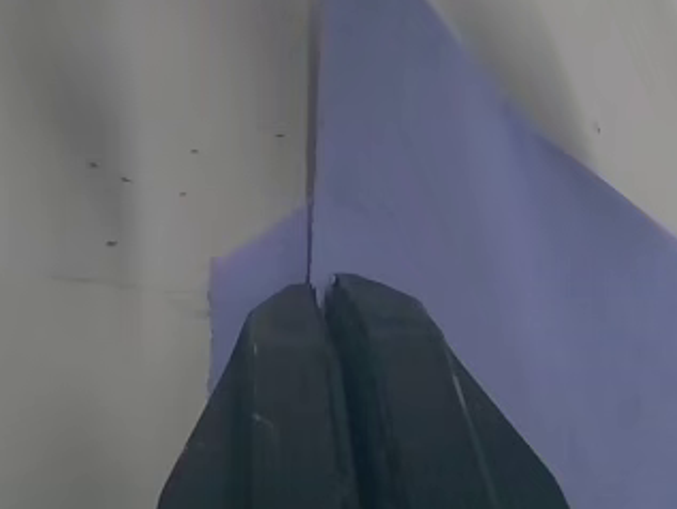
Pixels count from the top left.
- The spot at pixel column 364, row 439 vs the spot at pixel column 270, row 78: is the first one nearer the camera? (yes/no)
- Yes.
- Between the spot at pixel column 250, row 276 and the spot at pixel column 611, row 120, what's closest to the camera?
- The spot at pixel column 250, row 276.
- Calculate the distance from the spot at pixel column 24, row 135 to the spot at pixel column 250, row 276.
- About 0.036 meters.
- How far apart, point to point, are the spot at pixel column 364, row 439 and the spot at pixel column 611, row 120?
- About 0.104 meters.
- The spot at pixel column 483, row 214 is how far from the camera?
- About 0.126 meters.
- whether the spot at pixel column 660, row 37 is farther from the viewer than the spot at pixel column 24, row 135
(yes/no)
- Yes.
